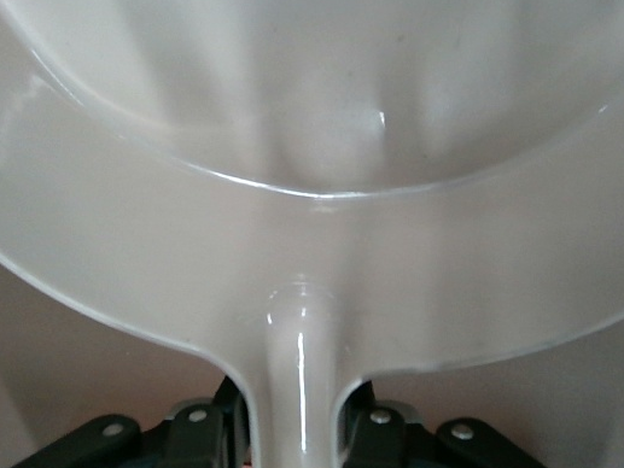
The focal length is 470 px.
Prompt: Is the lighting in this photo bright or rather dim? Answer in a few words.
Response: Rather dim, with some glare

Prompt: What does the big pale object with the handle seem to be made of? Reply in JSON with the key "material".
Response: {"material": "plastic"}

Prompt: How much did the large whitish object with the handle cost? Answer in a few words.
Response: Can't tell from the photo

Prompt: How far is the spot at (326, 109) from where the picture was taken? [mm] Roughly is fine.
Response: 171

